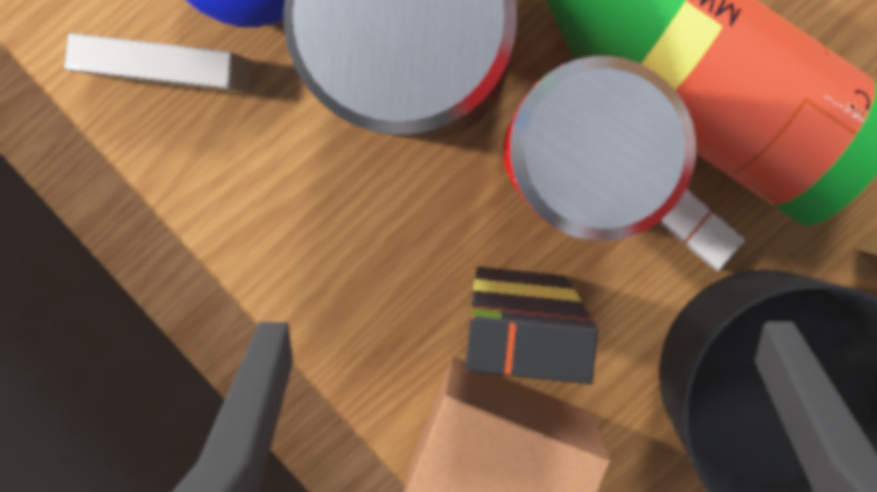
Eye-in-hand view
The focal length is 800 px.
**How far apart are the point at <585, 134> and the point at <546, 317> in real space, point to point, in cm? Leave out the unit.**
6.7

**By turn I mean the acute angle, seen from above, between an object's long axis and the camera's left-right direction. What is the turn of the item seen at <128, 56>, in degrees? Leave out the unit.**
7

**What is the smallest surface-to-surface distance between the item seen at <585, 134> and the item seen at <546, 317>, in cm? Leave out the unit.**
2.9

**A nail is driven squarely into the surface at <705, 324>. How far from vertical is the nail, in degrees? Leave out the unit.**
88

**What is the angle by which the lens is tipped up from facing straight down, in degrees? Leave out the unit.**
8

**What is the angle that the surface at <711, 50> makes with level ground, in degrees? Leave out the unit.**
4

